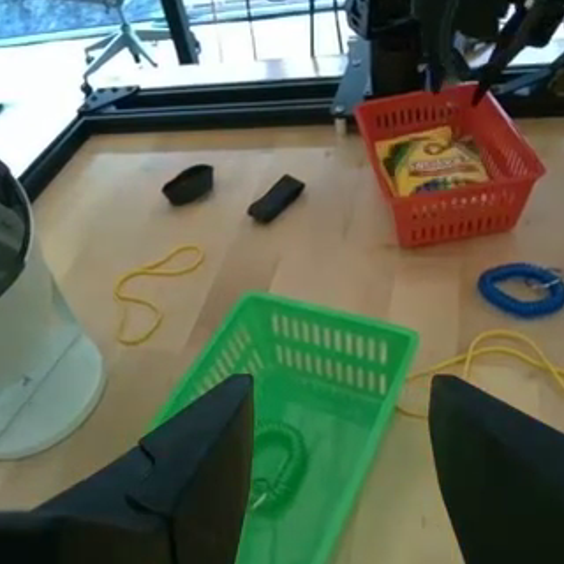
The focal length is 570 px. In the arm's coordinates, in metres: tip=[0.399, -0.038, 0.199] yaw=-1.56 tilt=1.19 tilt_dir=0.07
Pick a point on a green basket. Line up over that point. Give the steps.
Green basket: at (309, 427)
Where the gripper would land: below the picture
Offset right in the picture ≈ -0.027 m
Offset up in the picture ≈ 0.136 m
Picture right, in the arm's axes = (cos(yaw), sin(yaw)) = (cos(-1.56), sin(-1.56)) = (0.011, -1.000)
Picture up, in the arm's axes = (-sin(yaw), cos(yaw)) = (1.000, 0.011)
Move = offset right × picture right + offset up × picture up = -0.027 × (0.011, -1.000) + 0.136 × (1.000, 0.011) = (0.136, 0.028) m
Goal = tip + move = (0.399, -0.038) + (0.136, 0.028) = (0.535, -0.010) m
Length of the move = √(0.136² + 0.028²) = 0.139 m
Lined up before the move (within 0.02 m)? 0.139 ≥ 0.02, so no
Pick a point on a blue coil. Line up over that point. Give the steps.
Blue coil: at (524, 291)
Where the gripper would land: below the picture
Offset right in the picture ≈ 0.125 m
Offset up in the picture ≈ 0.229 m
Picture right, in the arm's axes = (cos(yaw), sin(yaw)) = (cos(-1.56), sin(-1.56)) = (0.011, -1.000)
Picture up, in the arm's axes = (-sin(yaw), cos(yaw)) = (1.000, 0.011)
Move = offset right × picture right + offset up × picture up = 0.125 × (0.011, -1.000) + 0.229 × (1.000, 0.011) = (0.230, -0.122) m
Goal = tip + move = (0.399, -0.038) + (0.230, -0.122) = (0.629, -0.160) m
Length of the move = √(0.230² + (-0.122)²) = 0.260 m
Lined up before the move (within 0.02 m)? 0.260 ≥ 0.02, so no
